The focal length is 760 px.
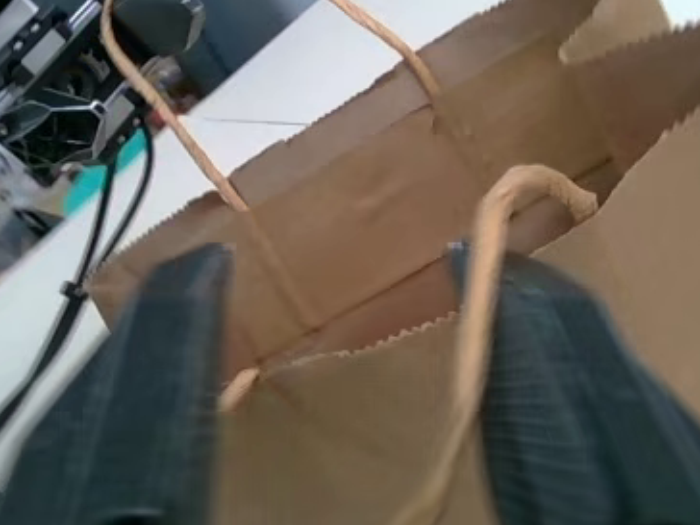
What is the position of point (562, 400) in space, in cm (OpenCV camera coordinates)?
(1.9, 1.2, 7.0)

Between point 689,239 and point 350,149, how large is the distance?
0.467 ft

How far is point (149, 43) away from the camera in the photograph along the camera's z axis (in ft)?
0.99

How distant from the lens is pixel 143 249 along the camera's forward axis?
9.59 inches

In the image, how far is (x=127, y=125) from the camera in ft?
1.03

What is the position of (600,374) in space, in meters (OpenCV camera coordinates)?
(0.022, 0.010, 0.071)

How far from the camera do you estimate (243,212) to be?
0.891 feet

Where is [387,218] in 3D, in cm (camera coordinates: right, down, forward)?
(1.4, -1.7, 28.5)

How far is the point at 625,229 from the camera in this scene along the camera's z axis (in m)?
0.15

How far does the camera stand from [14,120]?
29.7cm

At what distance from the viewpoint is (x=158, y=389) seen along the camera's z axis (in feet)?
0.22

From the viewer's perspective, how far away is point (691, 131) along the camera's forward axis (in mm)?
144

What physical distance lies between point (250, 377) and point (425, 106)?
0.14m

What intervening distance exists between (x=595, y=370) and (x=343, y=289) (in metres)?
0.22

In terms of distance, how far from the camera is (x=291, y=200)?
275 millimetres
